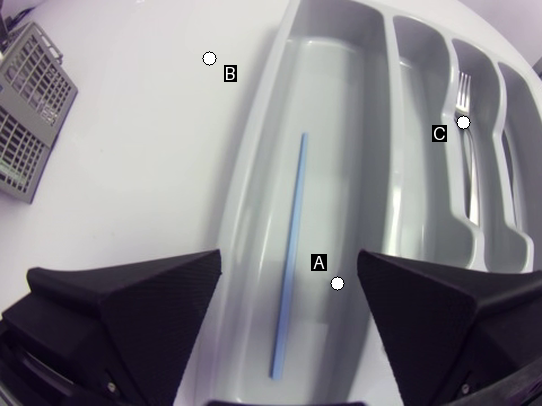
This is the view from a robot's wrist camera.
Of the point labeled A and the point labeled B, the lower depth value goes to the point labeled A.
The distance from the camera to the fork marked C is 19.3 cm.
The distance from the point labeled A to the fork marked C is 20.2 cm.
